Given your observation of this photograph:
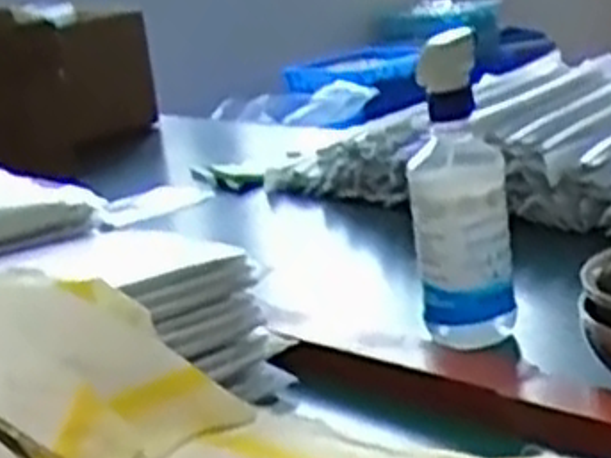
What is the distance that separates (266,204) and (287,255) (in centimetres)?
7.0

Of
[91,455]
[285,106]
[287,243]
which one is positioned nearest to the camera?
[91,455]

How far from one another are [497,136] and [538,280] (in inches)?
6.42

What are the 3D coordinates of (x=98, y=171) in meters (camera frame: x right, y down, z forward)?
(-0.319, -0.088, 1.724)

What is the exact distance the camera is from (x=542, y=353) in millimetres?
1031

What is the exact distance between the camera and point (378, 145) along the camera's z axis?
3.955 ft

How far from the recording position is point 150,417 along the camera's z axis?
70.3 cm

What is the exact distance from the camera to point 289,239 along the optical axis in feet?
4.28

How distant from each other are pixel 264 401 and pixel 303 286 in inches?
20.31

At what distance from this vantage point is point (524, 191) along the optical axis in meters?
1.07

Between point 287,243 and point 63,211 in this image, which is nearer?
point 63,211

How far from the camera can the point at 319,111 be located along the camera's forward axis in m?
2.70

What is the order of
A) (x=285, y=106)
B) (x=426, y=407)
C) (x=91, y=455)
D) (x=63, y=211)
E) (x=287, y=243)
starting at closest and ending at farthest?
(x=91, y=455) < (x=426, y=407) < (x=63, y=211) < (x=287, y=243) < (x=285, y=106)

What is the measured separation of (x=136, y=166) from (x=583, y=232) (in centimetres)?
91.1

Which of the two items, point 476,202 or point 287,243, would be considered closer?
point 476,202

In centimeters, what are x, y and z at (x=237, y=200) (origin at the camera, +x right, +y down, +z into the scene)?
(-8.5, -3.6, 139.9)

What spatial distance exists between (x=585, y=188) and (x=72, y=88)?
0.71 meters

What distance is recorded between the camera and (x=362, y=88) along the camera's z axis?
2812mm

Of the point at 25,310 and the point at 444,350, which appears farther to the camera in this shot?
the point at 444,350

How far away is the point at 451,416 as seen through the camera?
78.0 centimetres

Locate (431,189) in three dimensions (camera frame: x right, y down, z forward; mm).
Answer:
(89, -28, 783)

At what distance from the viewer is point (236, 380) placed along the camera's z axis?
0.76 meters

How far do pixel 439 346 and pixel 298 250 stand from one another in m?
0.50
